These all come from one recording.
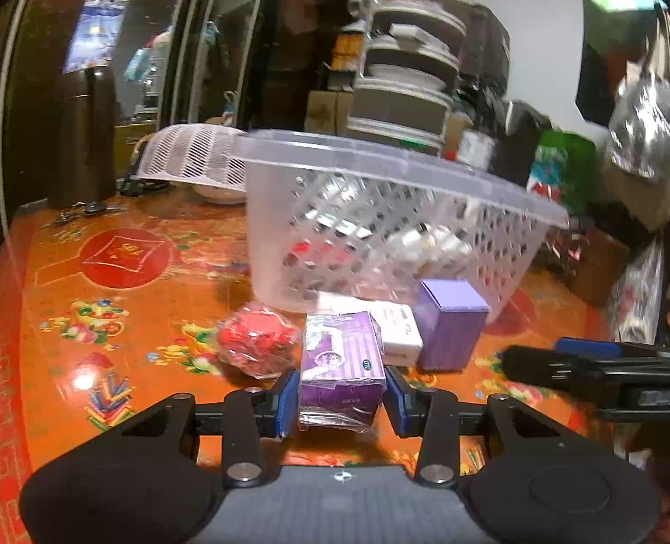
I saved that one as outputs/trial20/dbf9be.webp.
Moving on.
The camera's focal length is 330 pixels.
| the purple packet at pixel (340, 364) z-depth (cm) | 13.1 |
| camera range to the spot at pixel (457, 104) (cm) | 93.6 |
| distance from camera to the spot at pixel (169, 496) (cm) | 4.4 |
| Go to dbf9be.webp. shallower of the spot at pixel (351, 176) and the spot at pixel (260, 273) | spot at pixel (351, 176) |
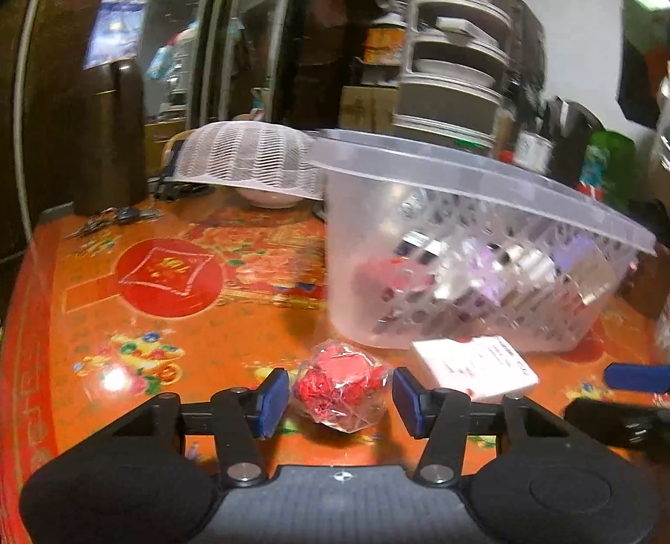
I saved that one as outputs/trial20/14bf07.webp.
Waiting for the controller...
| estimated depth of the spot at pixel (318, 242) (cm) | 37.8 |
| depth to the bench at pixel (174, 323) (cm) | 21.7 |
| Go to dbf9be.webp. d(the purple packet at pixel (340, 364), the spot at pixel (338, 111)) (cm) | 131.0 |
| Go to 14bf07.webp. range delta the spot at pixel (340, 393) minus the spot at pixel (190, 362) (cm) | -5.8 |
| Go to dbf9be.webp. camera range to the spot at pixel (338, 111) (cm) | 123.5 |
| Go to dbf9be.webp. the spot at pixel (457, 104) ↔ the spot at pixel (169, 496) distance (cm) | 116.3 |
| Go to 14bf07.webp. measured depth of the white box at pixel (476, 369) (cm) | 16.4 |
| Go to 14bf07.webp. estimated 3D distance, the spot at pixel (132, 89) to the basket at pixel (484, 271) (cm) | 53.6 |
